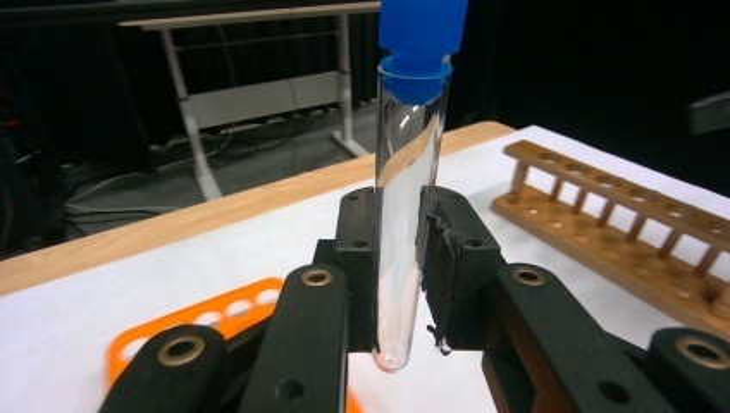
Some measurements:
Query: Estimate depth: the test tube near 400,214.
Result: 0.079 metres
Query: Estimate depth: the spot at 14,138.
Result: 1.478 metres
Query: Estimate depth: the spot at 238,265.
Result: 0.378 metres
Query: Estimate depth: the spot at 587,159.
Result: 0.561 metres
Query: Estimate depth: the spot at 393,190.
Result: 0.076 metres
